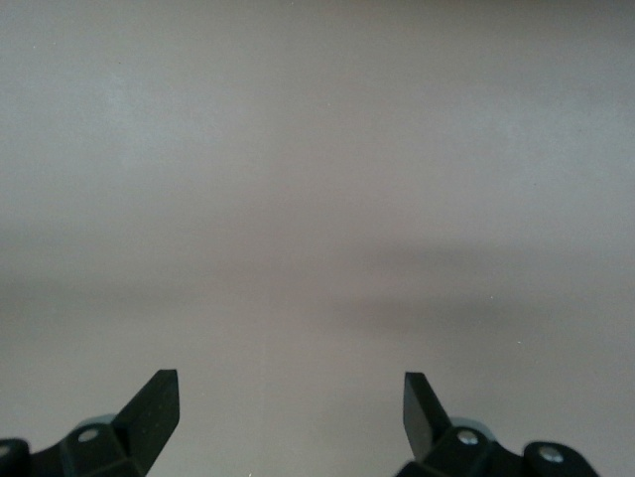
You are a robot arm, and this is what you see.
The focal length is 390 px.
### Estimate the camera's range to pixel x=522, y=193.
49.4 cm

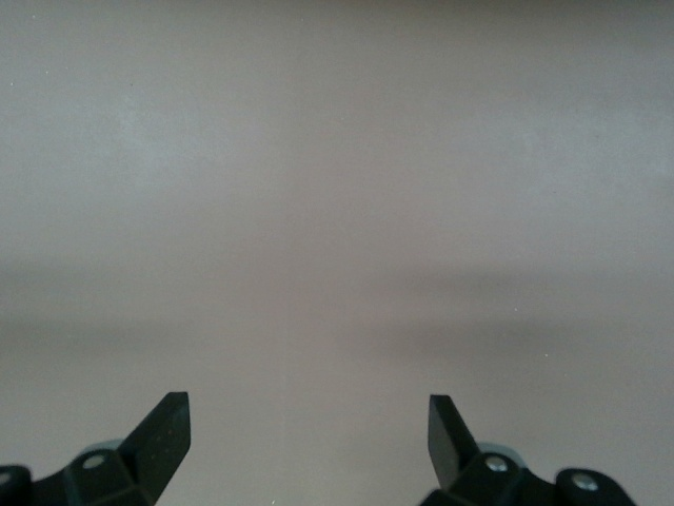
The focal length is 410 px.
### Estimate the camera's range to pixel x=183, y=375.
53.3 cm

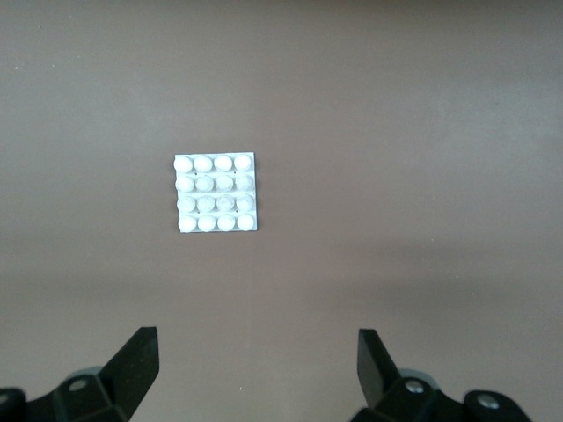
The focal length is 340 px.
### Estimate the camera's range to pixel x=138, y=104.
54.2 cm

